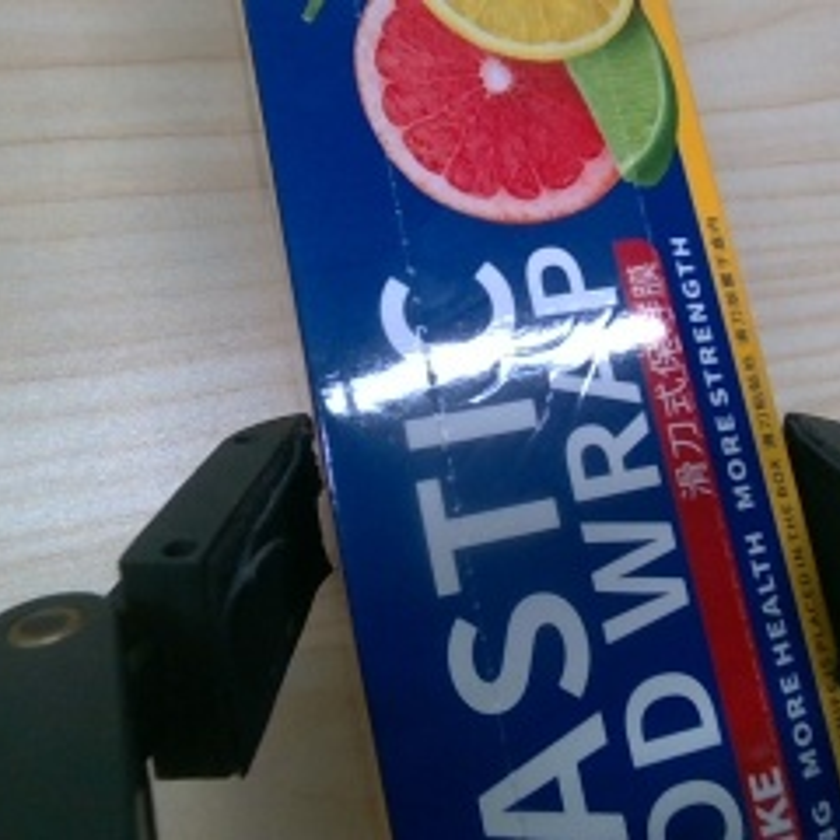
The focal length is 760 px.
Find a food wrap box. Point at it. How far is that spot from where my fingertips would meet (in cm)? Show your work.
Where the fingertips would meet: at (537, 470), depth ≈ 11.4 cm
Food wrap box: at (593, 638), depth ≈ 6.8 cm
Ahead = object depth - fingertip depth = 6.8 - 11.4 = -4.6 cm
Right of the fingertips ≈ 0.1 cm
Down from the fingertips ≈ 1.2 cm
Distance = sqrt(ahead^2 + right^2 + down^2) = sqrt((-4.6)^2 + 0.1^2 + 1.2^2) = 4.8 cm
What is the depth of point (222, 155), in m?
0.13
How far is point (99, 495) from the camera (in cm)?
11.7
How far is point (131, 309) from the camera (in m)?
0.12
